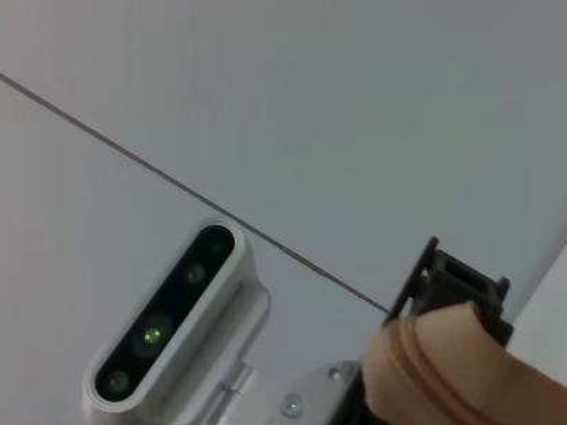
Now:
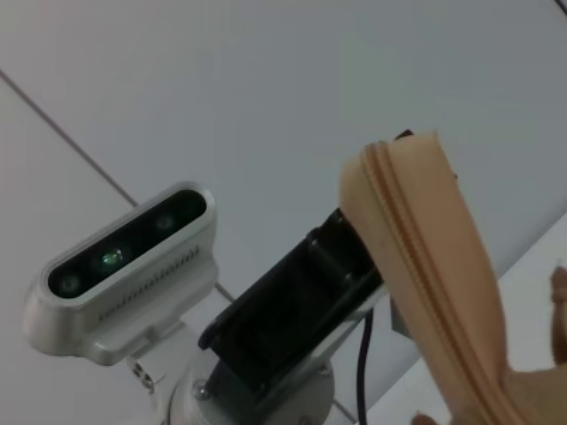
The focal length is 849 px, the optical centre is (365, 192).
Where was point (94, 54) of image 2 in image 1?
[135, 67]
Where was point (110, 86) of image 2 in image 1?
[158, 96]
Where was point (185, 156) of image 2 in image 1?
[248, 148]
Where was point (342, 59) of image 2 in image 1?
[384, 10]
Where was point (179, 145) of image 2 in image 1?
[240, 138]
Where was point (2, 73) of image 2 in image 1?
[52, 109]
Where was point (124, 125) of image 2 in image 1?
[182, 132]
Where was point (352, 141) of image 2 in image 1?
[413, 92]
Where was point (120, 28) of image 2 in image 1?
[153, 36]
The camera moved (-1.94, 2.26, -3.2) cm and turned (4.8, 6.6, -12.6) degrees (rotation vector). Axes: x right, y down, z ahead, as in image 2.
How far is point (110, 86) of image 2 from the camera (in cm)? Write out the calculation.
Match in image 1: (158, 96)
Lens distortion: small
Without the rotation = (158, 96) rotated by (-4.8, -6.6, 12.6) degrees = (73, 110)
Parallax in x = 73 - 110 = -37 px
Pixels from centre = 73 - 365 = -292 px
Depth = (focal length * move right - pixels from centre * move ahead) / parallax = (849 * (-1.94) - (-292) * (-3.2)) / (-37) = (-1647.06 - 934.4) / (-37) = -2581.46 / (-37) = 69.8 cm
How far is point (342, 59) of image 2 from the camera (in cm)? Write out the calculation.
Match in image 1: (384, 10)
Lens distortion: small
Without the rotation = (384, 10) rotated by (-4.8, -6.6, 12.6) degrees = (318, 80)
Parallax in x = 318 - 342 = -24 px
Pixels from centre = 318 - 365 = -47 px
Depth = (focal length * move right - pixels from centre * move ahead) / parallax = (849 * (-1.94) - (-47) * (-3.2)) / (-24) = (-1647.06 - 150.4) / (-24) = -1797.46 / (-24) = 74.9 cm
